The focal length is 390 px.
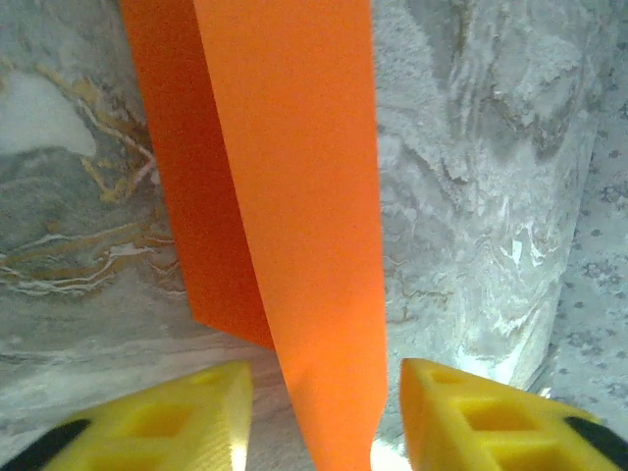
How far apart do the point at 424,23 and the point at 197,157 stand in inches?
5.62

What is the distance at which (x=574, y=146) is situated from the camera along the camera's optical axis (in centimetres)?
41.9

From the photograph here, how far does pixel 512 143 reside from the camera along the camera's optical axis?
0.289 meters

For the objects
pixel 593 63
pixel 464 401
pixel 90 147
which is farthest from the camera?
pixel 593 63

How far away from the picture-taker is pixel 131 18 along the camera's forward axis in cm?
9.0

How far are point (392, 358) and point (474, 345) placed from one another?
132 mm

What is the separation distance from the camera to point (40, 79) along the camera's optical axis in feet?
0.275

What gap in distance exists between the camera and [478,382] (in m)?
0.076

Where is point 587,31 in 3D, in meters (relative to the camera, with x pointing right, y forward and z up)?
(0.256, 0.363, 0.195)

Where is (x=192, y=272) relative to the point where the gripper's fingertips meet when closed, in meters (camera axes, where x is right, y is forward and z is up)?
(-0.037, 0.016, 0.025)

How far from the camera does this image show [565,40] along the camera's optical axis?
1.072 feet

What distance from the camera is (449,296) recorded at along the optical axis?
266 millimetres

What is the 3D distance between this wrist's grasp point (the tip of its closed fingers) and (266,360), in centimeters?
6.5

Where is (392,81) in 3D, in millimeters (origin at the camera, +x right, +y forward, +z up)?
(33, 171, 69)

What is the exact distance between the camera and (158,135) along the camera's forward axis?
9.8 centimetres

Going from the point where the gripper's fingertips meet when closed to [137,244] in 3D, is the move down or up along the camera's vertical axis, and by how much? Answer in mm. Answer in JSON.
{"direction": "up", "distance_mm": 33}

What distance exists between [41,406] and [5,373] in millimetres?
14

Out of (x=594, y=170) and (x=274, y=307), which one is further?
(x=594, y=170)

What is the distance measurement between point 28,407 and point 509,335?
409 mm

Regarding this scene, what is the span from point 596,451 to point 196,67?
0.098 m

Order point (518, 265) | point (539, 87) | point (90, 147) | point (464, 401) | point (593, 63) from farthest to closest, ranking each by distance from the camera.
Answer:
point (593, 63) → point (518, 265) → point (539, 87) → point (90, 147) → point (464, 401)

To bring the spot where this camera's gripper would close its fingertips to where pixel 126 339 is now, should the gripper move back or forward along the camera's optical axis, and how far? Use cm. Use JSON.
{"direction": "forward", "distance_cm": 1.7}

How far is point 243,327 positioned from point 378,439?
17.5 cm

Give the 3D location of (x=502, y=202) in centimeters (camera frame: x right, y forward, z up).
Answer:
(14.4, 29.9, 2.6)

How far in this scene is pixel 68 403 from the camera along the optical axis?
10.2 cm

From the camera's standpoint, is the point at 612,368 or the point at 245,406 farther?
the point at 612,368

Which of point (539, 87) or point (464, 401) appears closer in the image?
point (464, 401)
